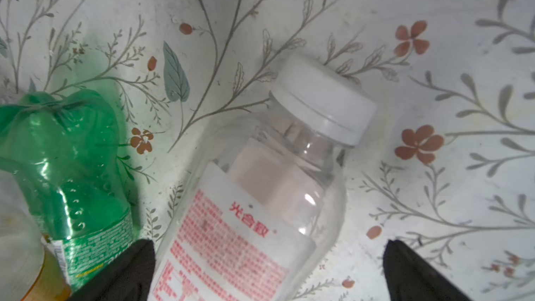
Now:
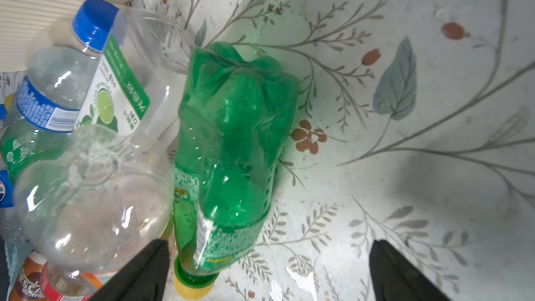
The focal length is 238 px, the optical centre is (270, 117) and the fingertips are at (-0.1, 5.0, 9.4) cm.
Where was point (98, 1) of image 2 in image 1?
out of view
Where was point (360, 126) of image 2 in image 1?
[167, 116]
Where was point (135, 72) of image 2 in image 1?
out of view
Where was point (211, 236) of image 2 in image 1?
[67, 253]
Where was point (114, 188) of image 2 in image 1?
out of view
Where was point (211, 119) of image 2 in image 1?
[14, 157]
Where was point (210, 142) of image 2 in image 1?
[34, 177]
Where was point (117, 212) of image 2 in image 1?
out of view
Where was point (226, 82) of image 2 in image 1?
[11, 124]
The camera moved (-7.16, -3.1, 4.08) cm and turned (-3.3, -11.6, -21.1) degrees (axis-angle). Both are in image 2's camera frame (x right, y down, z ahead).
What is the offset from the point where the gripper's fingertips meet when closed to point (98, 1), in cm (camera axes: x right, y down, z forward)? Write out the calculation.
Same point in image 1: out of view, so can't triangulate
Depth ≈ 16.3 cm
Right of the camera ≈ -11.8 cm
Down from the camera ≈ -7.5 cm
Offset = (right, down, depth) - fingertips = (-11.8, -7.5, 16.3) - (-0.1, 5.0, 9.4) = (-11.7, -12.5, 6.9) cm
Between the fingers? no
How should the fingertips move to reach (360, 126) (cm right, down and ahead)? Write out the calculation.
Same point in image 1: (167, 116)
Lens distortion: small
Without the rotation = (167, 116) rotated by (3.3, 11.6, 21.1) degrees = (228, 76)
Parallax in x = 228 - 360 = -132 px
Pixels from centre = 228 - 270 = -42 px
Depth = (focal length · move right - pixels from centre · move ahead) / parallax = (238 · (-7.16) - (-42) · 4.08) / (-132) = (-1704.08 - (-171.36)) / (-132) = -1532.72 / (-132) = 11.6 cm
Right of the camera = (x - centre x) · depth / focal length = (360 - 270) · 11.6 / 238 = 4.4 cm
Down from the camera = (y - centre y) · depth / focal length = (126 - 117) · 11.6 / 238 = 0.4 cm
Offset = (right, down, depth) - fingertips = (4.4, 0.4, 11.6) - (-0.1, 5.0, 9.4) = (4.5, -4.6, 2.2) cm
Between the fingers? no
